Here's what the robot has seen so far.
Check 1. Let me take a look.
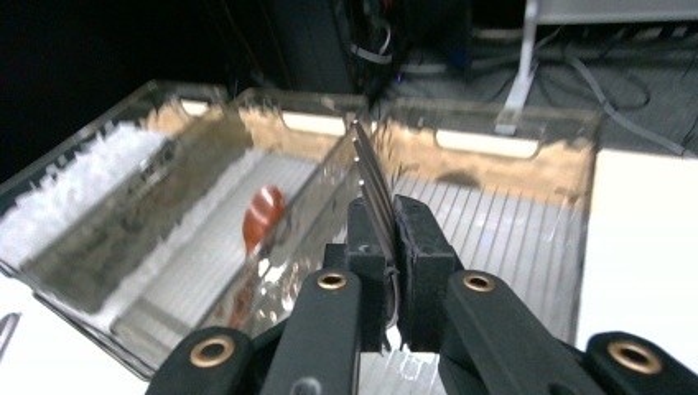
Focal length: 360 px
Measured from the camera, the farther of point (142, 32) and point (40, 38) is point (142, 32).
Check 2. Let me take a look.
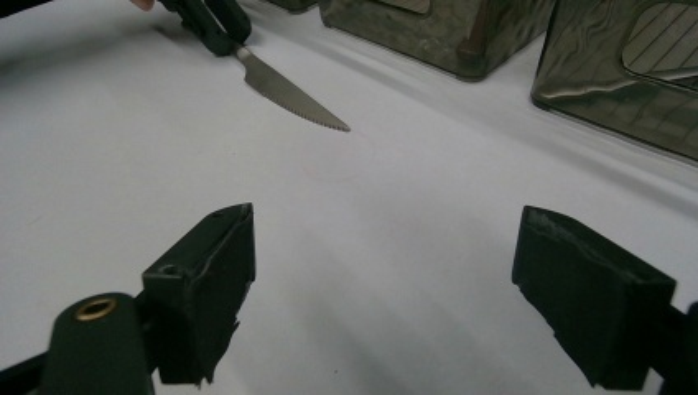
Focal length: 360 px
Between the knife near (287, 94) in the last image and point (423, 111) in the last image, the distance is 3.5 in.
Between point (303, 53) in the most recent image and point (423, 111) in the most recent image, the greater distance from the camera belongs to point (303, 53) in the most recent image.
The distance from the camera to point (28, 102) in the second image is 10.8 in.
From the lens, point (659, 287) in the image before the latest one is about 9.1 in away.
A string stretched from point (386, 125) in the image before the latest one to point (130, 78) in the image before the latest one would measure 40.3 in.
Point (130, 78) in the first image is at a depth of 40.8 in.
